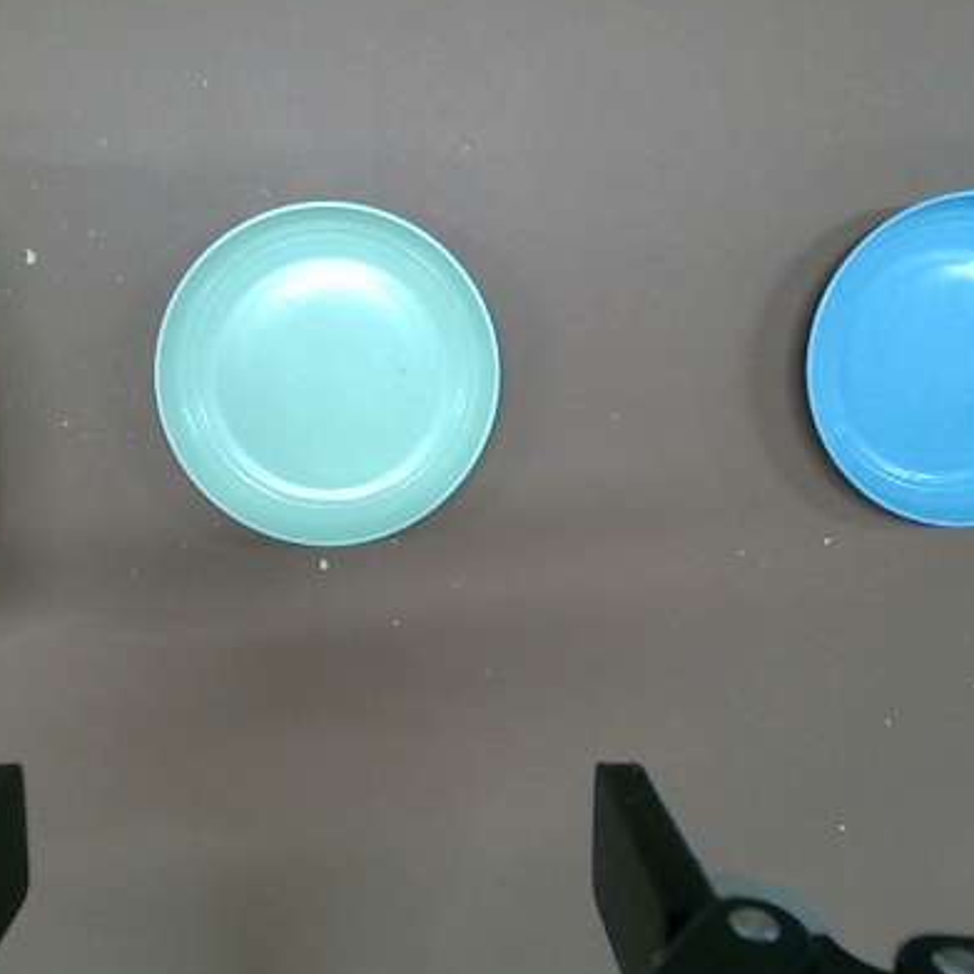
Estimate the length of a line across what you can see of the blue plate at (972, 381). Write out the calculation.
Actual size ≈ 19.5 cm
Edges: (972, 193), (972, 524)
Size in pixels = 524 − 193 = 331 px
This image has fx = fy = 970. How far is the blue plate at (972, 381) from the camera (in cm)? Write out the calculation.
Depth = focal length × actual size / size in pixels = 970 × 19.5 / 331 = 57.1 cm
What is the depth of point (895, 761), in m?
0.614
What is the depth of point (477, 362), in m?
0.560
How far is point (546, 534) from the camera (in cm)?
59.2
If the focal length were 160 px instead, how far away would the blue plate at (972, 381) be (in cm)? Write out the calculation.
Depth = focal length × actual size / size in pixels = 160 × 19.5 / 331 = 9.4 cm
